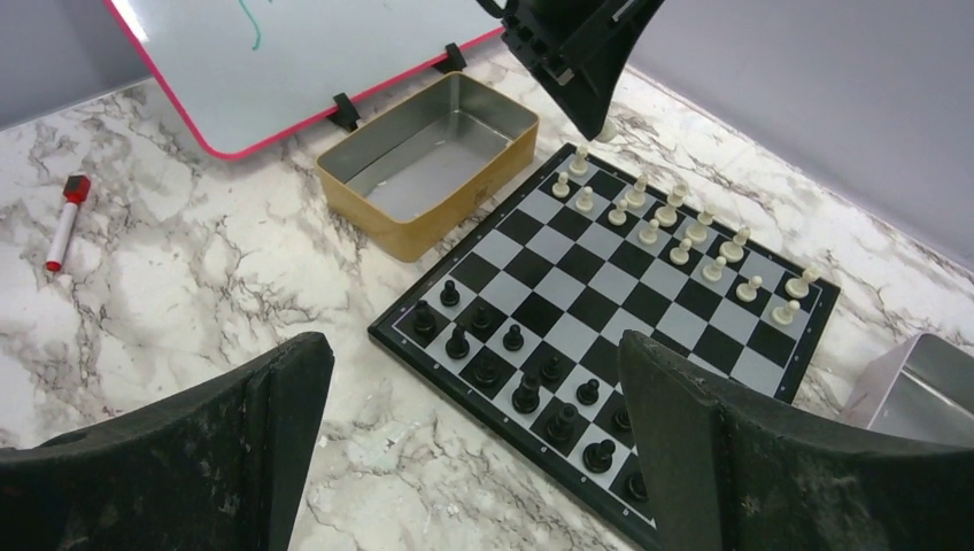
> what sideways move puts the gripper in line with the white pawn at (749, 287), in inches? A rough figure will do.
right 9
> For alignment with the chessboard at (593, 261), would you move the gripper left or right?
right
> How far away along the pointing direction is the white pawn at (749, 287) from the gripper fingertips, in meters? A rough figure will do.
0.18
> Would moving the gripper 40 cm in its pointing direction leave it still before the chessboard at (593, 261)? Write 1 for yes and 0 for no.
0
